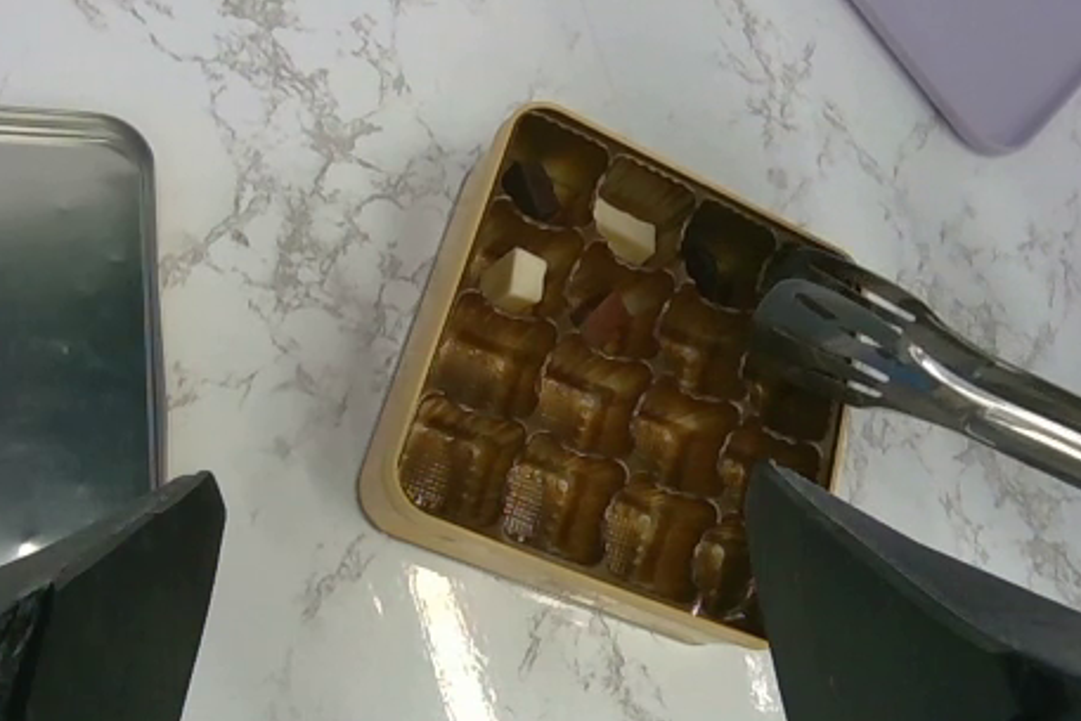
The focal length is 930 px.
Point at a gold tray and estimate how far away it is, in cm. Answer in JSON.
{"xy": [578, 469], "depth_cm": 38.2}
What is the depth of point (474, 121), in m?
0.43
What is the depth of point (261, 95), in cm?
40.0
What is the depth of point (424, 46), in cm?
43.4
